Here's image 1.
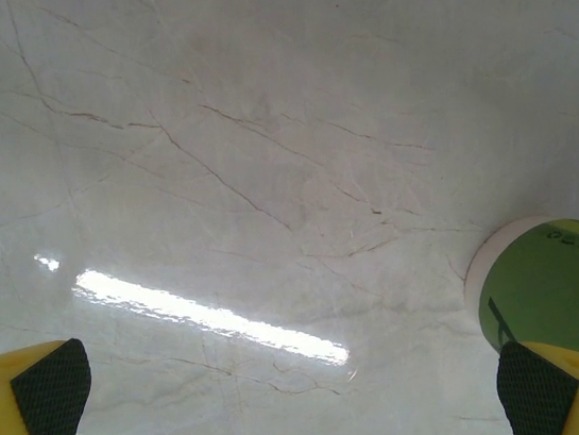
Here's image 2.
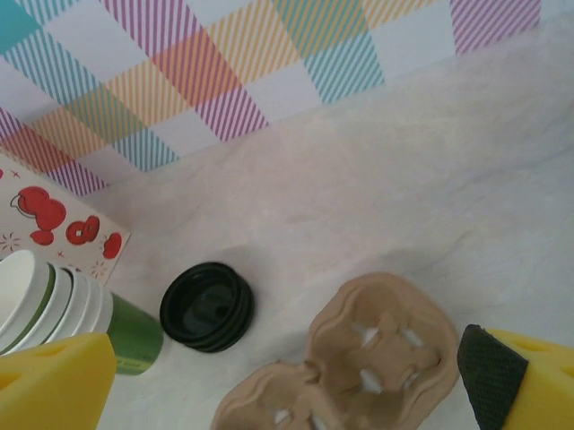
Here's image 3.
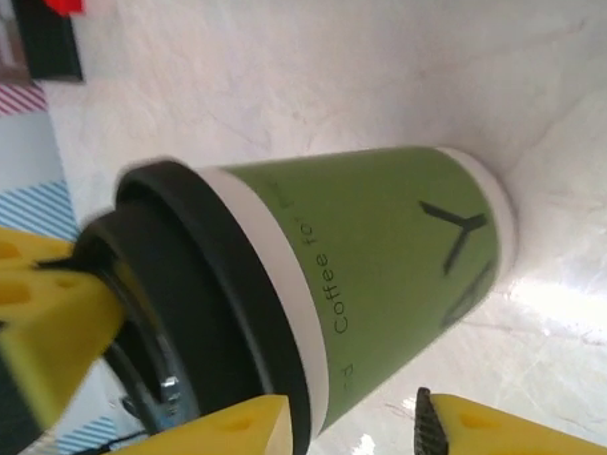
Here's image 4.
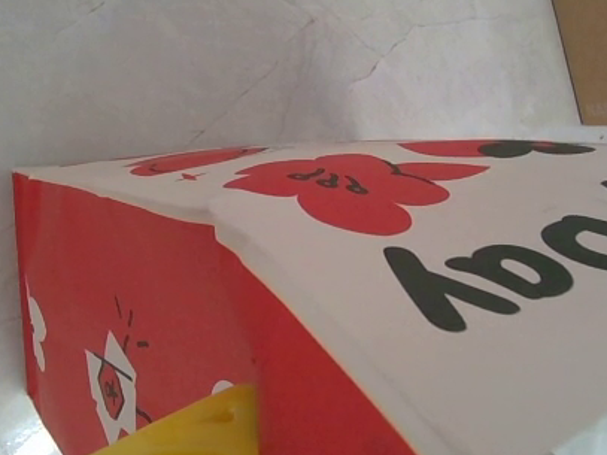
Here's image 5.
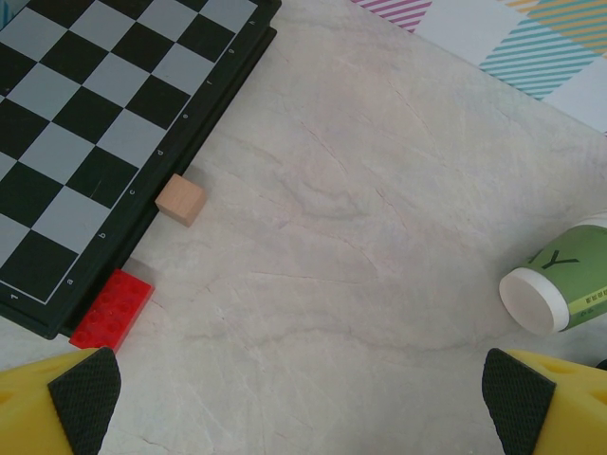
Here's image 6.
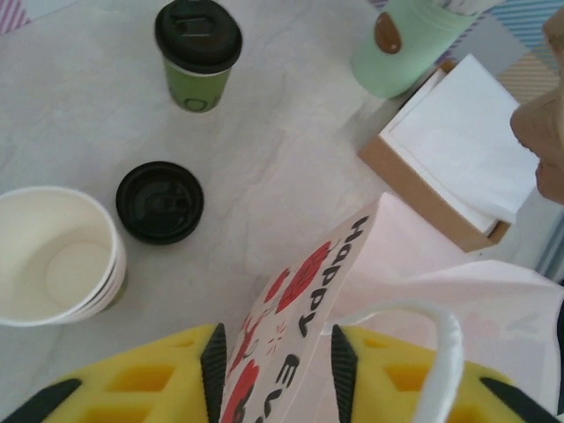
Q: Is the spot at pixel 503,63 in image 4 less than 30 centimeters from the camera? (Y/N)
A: N.
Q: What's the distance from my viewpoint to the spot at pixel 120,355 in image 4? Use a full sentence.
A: The spot at pixel 120,355 in image 4 appears at a camera distance of 14.0 centimeters.
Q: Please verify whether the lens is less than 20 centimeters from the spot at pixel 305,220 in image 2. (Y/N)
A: N.
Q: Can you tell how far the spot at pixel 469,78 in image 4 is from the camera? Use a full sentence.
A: From where the picture was taken, the spot at pixel 469,78 in image 4 is about 42.2 centimeters away.
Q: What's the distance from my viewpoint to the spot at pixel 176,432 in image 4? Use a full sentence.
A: The distance from the camera to the spot at pixel 176,432 in image 4 comes out to 7.5 centimeters.
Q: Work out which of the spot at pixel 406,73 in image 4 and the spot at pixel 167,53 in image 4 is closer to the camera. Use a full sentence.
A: Looking at the spot at pixel 406,73 in image 4 and the spot at pixel 167,53 in image 4, the camera sits closer to the spot at pixel 167,53 in image 4.
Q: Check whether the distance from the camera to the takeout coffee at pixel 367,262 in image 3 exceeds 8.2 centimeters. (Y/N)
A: Y.
